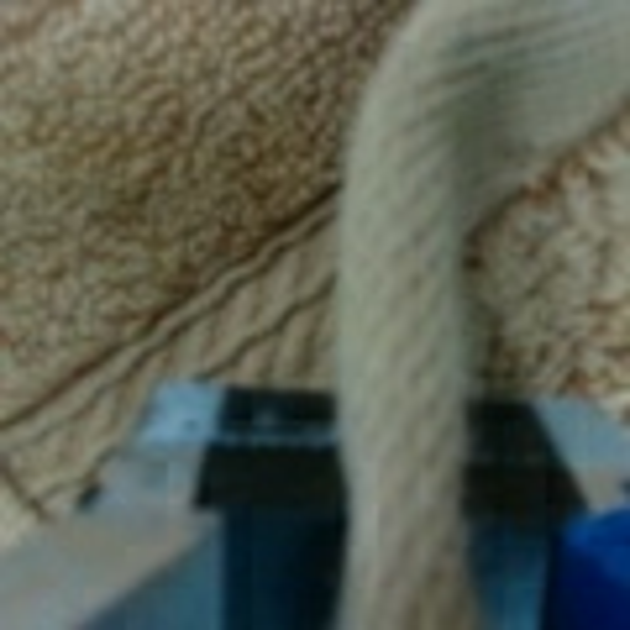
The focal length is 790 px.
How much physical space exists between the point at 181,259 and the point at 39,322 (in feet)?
0.084

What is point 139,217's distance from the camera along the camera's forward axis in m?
0.121

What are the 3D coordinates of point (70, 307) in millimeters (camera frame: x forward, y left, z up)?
(126, 42, 5)

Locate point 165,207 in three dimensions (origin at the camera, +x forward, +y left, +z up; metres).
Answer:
(0.120, 0.026, 0.020)

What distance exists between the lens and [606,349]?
0.120 m

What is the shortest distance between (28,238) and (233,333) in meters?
0.035

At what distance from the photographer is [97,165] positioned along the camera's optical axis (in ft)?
0.391

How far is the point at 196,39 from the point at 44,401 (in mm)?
61

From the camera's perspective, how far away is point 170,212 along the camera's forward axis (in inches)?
4.73

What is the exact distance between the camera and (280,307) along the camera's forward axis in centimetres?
12.2

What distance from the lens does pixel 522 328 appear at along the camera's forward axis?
0.121 meters

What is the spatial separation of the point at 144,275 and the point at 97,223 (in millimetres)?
10

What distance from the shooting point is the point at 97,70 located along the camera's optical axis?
0.381ft

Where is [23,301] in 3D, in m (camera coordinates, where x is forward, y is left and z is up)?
(0.126, 0.050, 0.006)

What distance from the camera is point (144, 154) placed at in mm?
118

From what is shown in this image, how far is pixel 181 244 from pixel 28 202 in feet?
0.078

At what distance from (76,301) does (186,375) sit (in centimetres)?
2.1

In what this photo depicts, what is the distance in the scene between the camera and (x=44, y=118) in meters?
0.118
